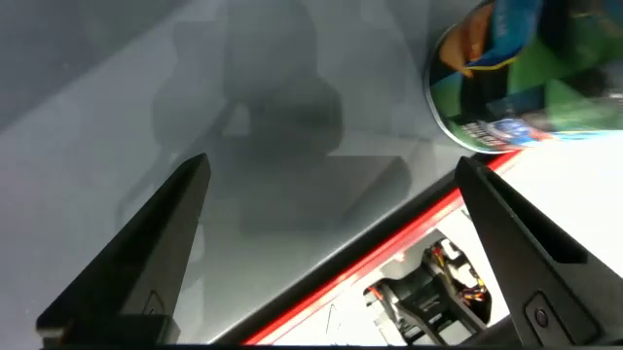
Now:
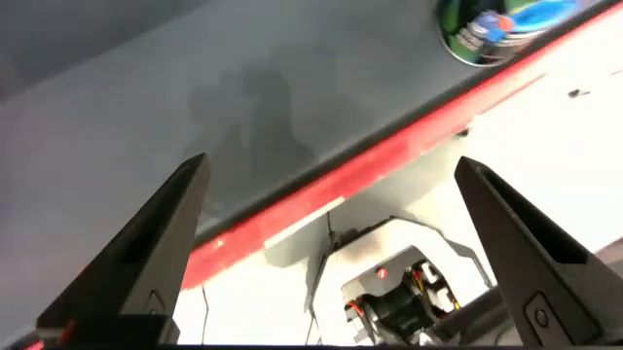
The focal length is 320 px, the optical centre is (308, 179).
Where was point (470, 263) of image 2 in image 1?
hidden
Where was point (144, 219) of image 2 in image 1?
on the gripper
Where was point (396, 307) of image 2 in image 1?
[416, 288]
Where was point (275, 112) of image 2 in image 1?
[228, 212]
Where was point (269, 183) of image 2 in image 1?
[229, 314]
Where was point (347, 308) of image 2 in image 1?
[365, 293]
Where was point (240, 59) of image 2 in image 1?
[169, 138]
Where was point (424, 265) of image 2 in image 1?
[444, 242]
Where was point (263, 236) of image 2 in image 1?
out of view
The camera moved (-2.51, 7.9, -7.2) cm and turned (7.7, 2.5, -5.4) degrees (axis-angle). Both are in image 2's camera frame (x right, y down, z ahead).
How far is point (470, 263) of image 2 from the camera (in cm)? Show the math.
Same point in image 1: hidden, so can't triangulate
Estimated depth ~ 99.6 cm
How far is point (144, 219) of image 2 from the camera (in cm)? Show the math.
Same point in image 1: it moves with the camera, so can't triangulate
Estimated depth ~ 9.1 cm
